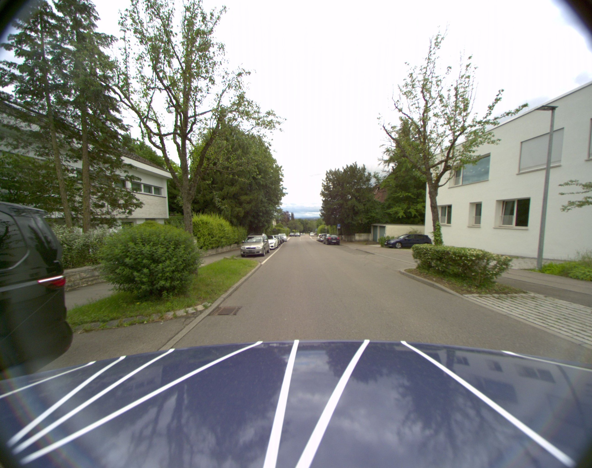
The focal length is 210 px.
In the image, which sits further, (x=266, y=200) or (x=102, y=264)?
(x=266, y=200)

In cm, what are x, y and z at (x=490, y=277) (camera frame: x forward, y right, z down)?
(512, 477, 100)

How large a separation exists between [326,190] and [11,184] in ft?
94.6

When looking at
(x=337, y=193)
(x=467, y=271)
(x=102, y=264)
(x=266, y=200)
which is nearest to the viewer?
(x=102, y=264)

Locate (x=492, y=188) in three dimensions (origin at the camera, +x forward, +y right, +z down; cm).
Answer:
(1447, 1361, -334)

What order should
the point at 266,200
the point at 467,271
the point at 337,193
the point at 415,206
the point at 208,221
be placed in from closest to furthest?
the point at 467,271 < the point at 208,221 < the point at 266,200 < the point at 415,206 < the point at 337,193

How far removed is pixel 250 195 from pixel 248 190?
297 cm

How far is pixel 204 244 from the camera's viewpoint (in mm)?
13656

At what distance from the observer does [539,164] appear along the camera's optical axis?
11.7m

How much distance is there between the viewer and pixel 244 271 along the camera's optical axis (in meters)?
8.35

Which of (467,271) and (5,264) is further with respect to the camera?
(467,271)

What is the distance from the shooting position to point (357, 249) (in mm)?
20282

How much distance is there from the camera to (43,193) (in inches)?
340

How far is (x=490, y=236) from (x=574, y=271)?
896 centimetres

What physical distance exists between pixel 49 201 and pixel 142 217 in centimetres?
715

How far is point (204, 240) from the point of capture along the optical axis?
13370 mm

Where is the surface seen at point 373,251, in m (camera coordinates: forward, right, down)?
(17.27, 6.35, 1.30)

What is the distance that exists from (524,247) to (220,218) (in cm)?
2209

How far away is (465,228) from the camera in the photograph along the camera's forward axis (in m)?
17.0

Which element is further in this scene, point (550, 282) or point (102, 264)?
point (550, 282)

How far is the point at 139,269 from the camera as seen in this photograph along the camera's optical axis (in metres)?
3.87

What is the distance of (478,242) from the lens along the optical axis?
15.7m

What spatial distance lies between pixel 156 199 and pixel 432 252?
772 inches
